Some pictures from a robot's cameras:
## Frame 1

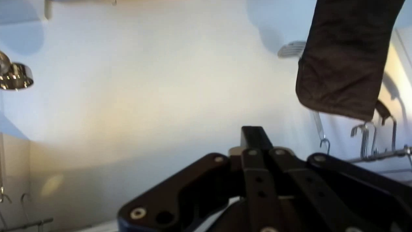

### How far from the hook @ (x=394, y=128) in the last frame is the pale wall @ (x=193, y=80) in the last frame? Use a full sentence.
The straight-line distance between the pale wall @ (x=193, y=80) in the last frame and the hook @ (x=394, y=128) in the last frame is 534 mm.

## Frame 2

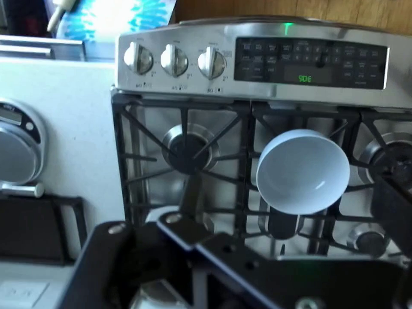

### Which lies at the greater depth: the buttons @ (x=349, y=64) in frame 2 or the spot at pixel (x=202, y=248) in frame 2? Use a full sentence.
Of the buttons @ (x=349, y=64) in frame 2 and the spot at pixel (x=202, y=248) in frame 2, the one sitting further away is the buttons @ (x=349, y=64) in frame 2.

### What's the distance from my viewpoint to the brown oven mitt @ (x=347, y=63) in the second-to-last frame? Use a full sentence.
The estimated depth of the brown oven mitt @ (x=347, y=63) in the second-to-last frame from the camera is 425 mm.

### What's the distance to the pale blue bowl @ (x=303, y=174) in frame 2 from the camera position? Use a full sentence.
The distance between the lens and the pale blue bowl @ (x=303, y=174) in frame 2 is 596 mm.

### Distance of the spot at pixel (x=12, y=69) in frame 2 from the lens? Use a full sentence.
Relative to the camera, the spot at pixel (x=12, y=69) in frame 2 sits at a depth of 594 mm.

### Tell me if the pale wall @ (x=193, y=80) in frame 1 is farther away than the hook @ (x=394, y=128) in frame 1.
yep

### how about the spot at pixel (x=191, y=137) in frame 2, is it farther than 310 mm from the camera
yep

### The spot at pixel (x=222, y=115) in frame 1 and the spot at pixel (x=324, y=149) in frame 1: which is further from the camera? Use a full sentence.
For the spot at pixel (x=222, y=115) in frame 1 versus the spot at pixel (x=324, y=149) in frame 1, the deeper object is the spot at pixel (x=222, y=115) in frame 1.

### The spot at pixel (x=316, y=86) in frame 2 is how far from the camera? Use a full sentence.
The spot at pixel (x=316, y=86) in frame 2 sits 576 mm from the camera.

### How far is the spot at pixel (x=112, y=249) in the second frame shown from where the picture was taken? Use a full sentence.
From where the picture was taken, the spot at pixel (x=112, y=249) in the second frame shown is about 101 mm away.

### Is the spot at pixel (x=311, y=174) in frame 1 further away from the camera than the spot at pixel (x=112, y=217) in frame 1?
nope

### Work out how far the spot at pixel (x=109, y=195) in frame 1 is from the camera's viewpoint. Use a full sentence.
Along the camera's viewing axis, the spot at pixel (x=109, y=195) in frame 1 is 676 mm out.

